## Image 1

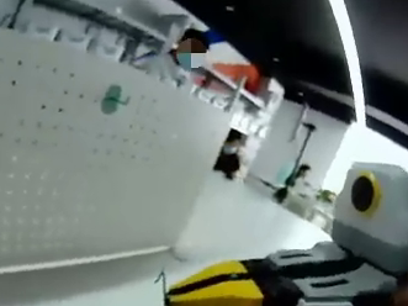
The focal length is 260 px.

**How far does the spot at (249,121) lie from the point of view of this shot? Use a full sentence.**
Measured from the camera, the spot at (249,121) is 477.9 cm away.

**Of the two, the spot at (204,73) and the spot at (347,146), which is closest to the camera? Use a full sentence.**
Checking the spot at (204,73) against the spot at (347,146), the one with less depth is the spot at (204,73).

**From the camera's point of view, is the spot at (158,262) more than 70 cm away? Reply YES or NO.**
NO

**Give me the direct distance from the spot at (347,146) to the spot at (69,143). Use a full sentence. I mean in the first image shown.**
The spot at (69,143) lies at a distance from the spot at (347,146) of about 555.5 cm.

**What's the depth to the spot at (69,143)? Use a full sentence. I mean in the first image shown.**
Measured from the camera, the spot at (69,143) is 35.5 cm away.

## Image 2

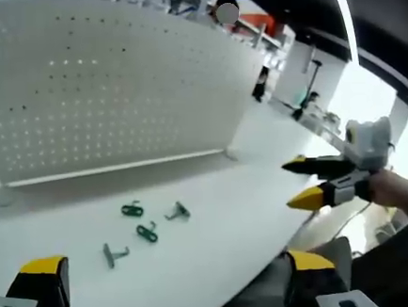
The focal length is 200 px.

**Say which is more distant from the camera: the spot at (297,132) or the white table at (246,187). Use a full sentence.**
Of the spot at (297,132) and the white table at (246,187), the more distant from the viewpoint is the spot at (297,132).

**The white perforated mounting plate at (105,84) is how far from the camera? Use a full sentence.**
The distance from the camera to the white perforated mounting plate at (105,84) is 32.6 cm.

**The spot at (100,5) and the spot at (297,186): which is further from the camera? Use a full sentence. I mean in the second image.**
Of the spot at (100,5) and the spot at (297,186), the more distant from the viewpoint is the spot at (297,186).

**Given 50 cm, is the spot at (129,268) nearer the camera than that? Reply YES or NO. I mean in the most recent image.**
YES

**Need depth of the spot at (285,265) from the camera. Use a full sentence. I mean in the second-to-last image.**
Along the camera's viewing axis, the spot at (285,265) is 14.6 cm out.

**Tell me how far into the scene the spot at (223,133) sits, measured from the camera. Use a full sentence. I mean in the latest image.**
The distance from the camera to the spot at (223,133) is 67.0 cm.

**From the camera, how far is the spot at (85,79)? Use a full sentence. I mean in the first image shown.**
The camera sees the spot at (85,79) at a depth of 34.0 cm.

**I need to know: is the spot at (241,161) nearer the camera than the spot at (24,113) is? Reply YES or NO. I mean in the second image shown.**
NO

